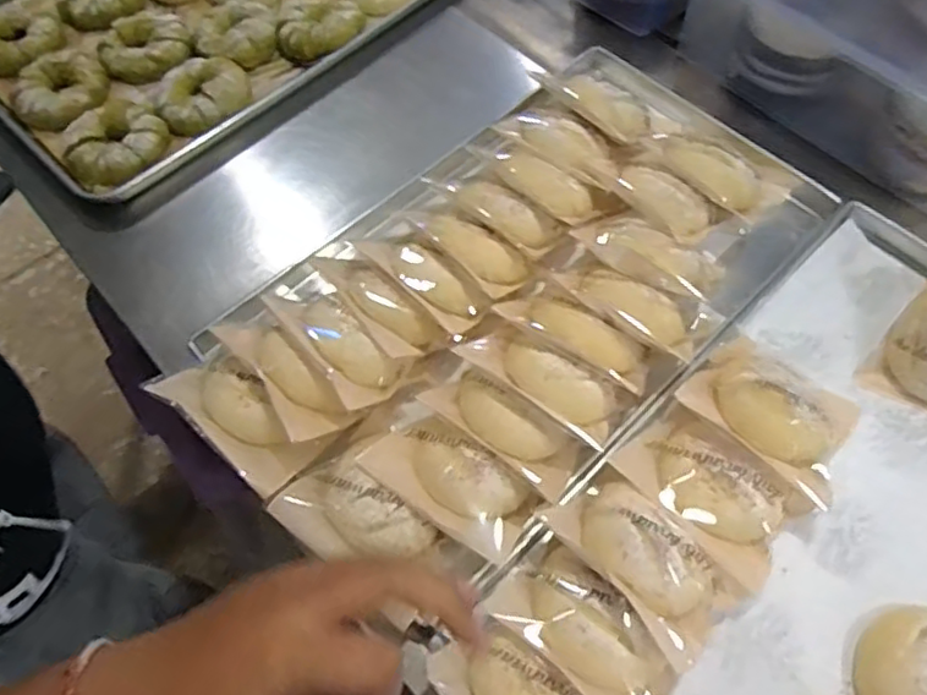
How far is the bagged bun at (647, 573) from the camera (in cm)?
53.0
